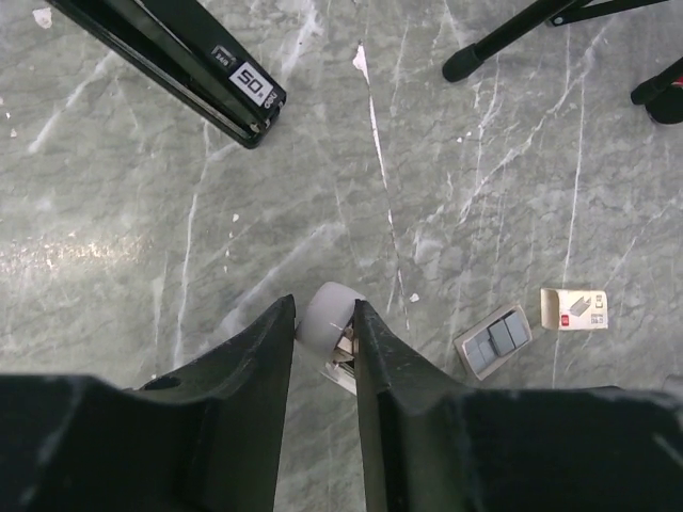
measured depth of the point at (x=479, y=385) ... 29.9 cm
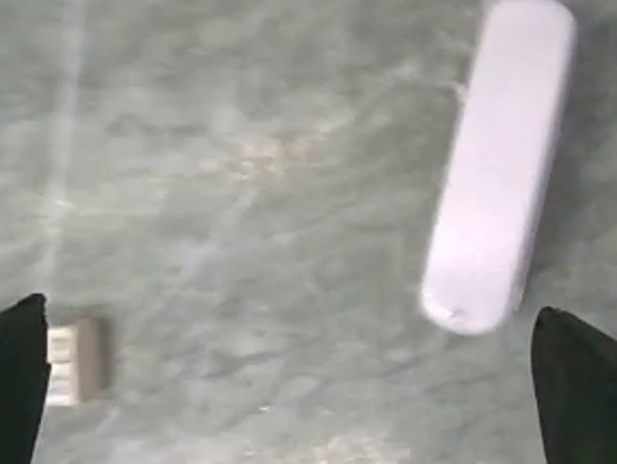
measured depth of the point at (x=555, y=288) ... 29.2 cm
